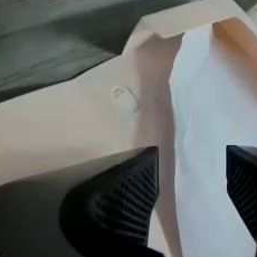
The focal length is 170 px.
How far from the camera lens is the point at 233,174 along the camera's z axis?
0.089 meters

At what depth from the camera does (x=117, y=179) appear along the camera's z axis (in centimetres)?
7.4

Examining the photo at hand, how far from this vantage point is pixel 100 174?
0.076 meters

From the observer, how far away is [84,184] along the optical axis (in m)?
0.071

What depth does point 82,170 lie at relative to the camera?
79 mm
